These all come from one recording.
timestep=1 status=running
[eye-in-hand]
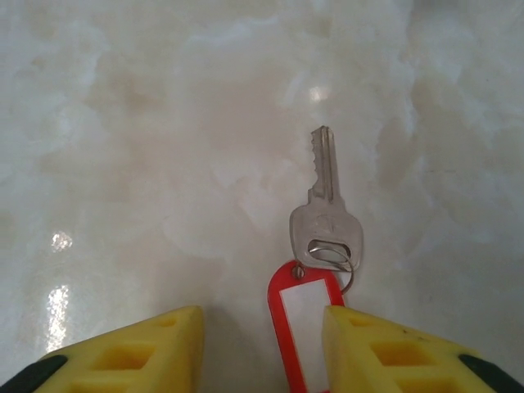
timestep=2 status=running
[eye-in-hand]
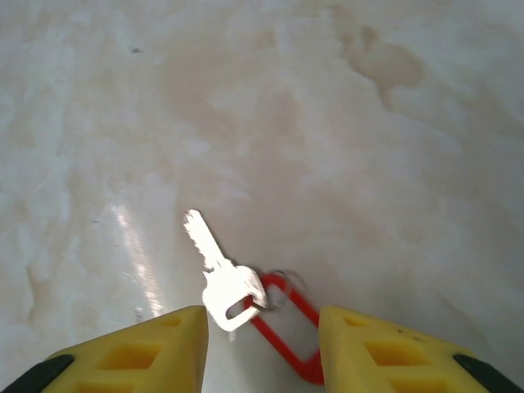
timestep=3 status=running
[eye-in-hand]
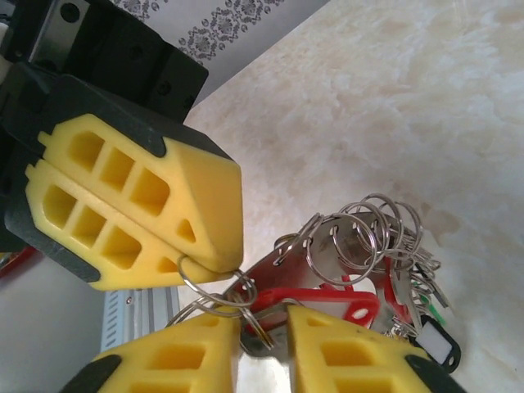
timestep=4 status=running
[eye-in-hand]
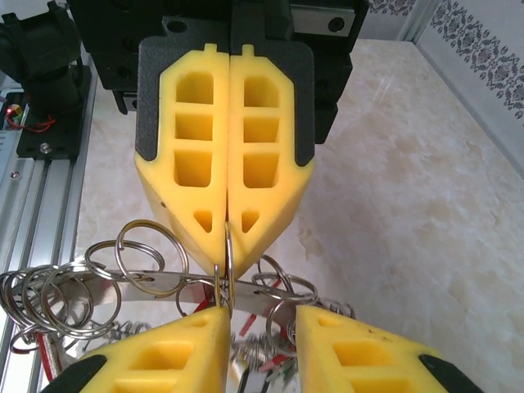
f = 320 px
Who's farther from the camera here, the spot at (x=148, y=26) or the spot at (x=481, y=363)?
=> The spot at (x=481, y=363), it's more distant.
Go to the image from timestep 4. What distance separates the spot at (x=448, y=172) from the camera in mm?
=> Around 536 millimetres.
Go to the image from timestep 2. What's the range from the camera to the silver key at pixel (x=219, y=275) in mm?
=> The depth is 137 millimetres.
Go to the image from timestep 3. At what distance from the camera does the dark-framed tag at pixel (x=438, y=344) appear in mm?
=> Looks like 204 millimetres.
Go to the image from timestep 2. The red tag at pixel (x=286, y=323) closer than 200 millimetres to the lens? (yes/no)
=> Yes.
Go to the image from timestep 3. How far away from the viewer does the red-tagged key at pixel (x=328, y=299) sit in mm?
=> Somewhere near 111 millimetres.
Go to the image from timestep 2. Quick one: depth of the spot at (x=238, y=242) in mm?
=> Somewhere near 139 millimetres.
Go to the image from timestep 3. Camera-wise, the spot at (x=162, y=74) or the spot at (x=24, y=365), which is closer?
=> It looks like the spot at (x=162, y=74) is nearer.
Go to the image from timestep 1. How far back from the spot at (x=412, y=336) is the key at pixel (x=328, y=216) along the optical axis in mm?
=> My estimate is 36 millimetres.
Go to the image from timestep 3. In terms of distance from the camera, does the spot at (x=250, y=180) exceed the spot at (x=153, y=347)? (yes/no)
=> Yes.
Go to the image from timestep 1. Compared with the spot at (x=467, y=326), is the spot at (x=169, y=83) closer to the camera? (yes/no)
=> No.
